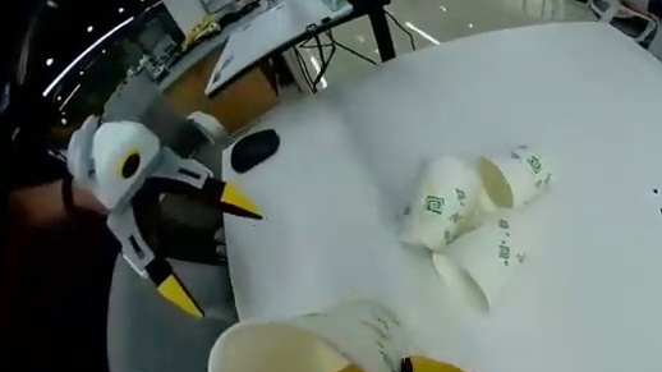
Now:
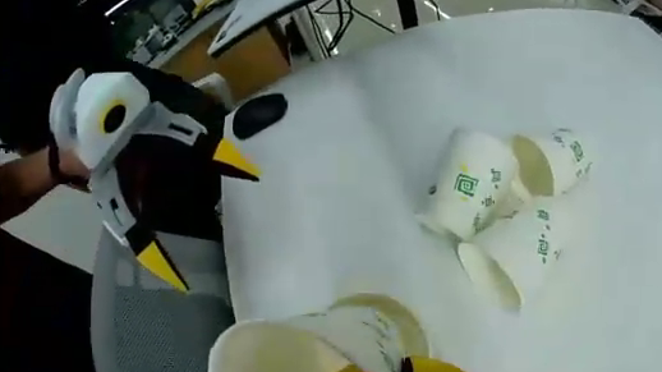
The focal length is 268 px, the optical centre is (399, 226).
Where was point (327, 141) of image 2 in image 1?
[317, 172]
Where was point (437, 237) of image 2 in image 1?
[414, 250]
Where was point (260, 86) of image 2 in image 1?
[252, 117]
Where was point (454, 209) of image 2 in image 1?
[426, 225]
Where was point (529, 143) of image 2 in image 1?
[490, 163]
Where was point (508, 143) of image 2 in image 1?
[472, 164]
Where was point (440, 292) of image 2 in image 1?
[420, 298]
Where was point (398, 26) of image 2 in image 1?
[377, 57]
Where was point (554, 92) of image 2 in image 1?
[520, 111]
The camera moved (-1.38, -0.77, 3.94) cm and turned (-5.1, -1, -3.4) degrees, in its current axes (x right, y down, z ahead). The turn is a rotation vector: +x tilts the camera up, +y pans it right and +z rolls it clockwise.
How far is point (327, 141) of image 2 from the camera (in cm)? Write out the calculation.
Match in image 1: (317, 172)
Lens distortion: small
With the camera's turn undone = (317, 172) rotated by (5.1, 1, 3.4) degrees = (324, 142)
Parallax in x = 324 - 327 = -3 px, too small to triangulate
Depth by eye ≈ 31.9 cm
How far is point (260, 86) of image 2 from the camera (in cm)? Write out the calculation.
Match in image 1: (252, 117)
Lens distortion: too large to triangulate
Depth by eye ≈ 145.6 cm
